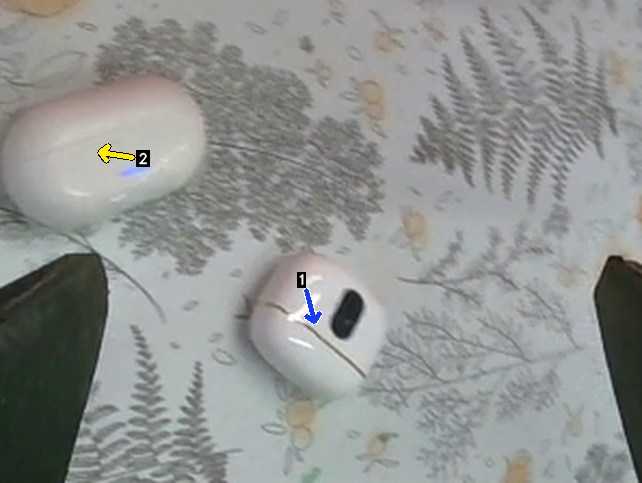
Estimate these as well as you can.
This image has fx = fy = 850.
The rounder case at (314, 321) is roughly 0.053 meters across.
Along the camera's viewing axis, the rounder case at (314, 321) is 0.303 meters out.
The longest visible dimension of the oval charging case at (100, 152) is 0.066 meters.
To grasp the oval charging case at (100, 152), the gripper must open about 0.038 meters.
